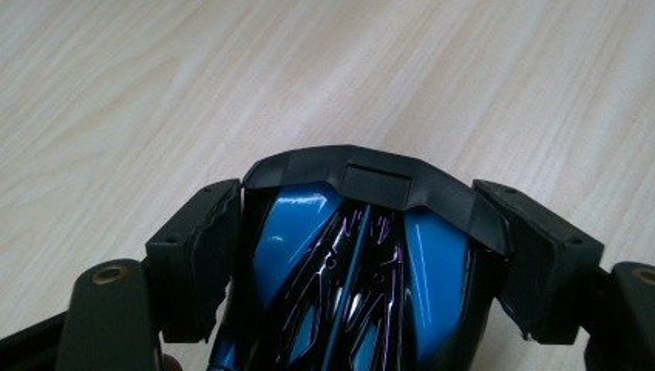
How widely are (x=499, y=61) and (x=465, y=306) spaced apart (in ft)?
0.379

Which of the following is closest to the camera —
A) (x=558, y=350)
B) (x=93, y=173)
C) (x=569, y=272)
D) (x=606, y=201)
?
(x=569, y=272)

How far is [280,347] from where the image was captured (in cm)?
7.3

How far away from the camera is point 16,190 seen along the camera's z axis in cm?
14.2

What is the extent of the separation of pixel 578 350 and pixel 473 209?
0.058 m

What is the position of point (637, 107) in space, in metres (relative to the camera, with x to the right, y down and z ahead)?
(0.121, -0.031, 0.130)

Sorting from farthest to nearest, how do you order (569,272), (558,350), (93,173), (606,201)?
(93,173)
(606,201)
(558,350)
(569,272)

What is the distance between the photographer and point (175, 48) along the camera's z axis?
160 mm

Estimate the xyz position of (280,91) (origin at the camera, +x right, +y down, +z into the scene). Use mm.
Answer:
(-21, -41, 147)

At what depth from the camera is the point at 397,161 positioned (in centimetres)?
7.8

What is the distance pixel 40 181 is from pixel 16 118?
0.038 m

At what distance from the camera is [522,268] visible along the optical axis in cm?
7.1

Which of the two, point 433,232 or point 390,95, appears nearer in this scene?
point 433,232

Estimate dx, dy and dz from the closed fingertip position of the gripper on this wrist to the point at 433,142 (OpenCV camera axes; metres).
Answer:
(0.032, -0.024, 0.019)

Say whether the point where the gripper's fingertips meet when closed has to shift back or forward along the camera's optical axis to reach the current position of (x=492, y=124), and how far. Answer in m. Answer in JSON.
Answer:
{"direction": "forward", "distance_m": 0.020}

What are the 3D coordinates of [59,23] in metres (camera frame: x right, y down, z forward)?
(-0.139, -0.084, 0.172)

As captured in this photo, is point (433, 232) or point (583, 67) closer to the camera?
point (433, 232)

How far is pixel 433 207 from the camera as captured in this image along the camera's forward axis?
0.245 feet

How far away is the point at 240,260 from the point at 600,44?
0.167 meters

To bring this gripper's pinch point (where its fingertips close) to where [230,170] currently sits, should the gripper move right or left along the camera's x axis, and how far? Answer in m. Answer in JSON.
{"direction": "left", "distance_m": 0.049}

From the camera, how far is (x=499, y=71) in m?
0.141

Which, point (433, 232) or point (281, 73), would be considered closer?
point (433, 232)

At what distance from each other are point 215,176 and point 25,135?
0.312 feet

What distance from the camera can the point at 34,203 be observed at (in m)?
0.140

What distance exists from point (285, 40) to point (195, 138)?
0.200ft

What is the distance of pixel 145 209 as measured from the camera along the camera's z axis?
0.441 ft

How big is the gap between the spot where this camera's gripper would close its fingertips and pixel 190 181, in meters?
0.070
